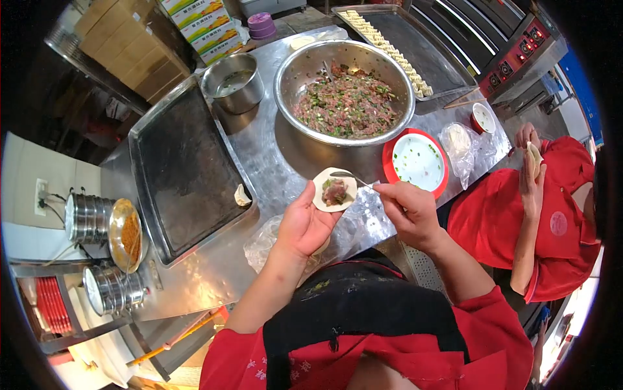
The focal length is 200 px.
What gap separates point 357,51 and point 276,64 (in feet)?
0.904

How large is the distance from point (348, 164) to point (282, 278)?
0.375 meters

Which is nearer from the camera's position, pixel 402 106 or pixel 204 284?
pixel 402 106

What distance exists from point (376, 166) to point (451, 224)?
1.266ft

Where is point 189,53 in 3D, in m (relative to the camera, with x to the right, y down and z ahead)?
(-1.158, -1.443, 1.368)

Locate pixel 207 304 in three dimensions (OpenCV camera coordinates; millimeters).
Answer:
(-289, 320, 481)

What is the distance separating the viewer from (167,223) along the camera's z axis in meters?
0.528

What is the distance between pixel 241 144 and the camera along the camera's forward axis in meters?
0.543

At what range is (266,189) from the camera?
20.26 inches

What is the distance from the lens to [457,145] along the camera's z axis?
0.394 meters

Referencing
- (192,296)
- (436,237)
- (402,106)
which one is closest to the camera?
(436,237)

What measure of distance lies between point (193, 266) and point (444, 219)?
2.874ft

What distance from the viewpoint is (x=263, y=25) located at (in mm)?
1268

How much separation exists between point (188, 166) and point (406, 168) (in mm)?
639

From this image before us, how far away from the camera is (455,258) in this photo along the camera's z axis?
227 millimetres

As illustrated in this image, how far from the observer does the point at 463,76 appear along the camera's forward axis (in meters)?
0.468

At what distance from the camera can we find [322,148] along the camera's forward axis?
57.1cm

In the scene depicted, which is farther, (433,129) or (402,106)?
(433,129)

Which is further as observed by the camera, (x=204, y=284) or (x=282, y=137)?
(x=282, y=137)

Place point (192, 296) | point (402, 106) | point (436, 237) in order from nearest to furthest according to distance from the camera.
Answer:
point (436, 237)
point (402, 106)
point (192, 296)

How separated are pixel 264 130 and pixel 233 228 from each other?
28.3cm

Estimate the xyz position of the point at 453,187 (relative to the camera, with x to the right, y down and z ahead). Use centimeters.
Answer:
(44.3, -2.7, 47.4)

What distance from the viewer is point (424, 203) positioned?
217mm
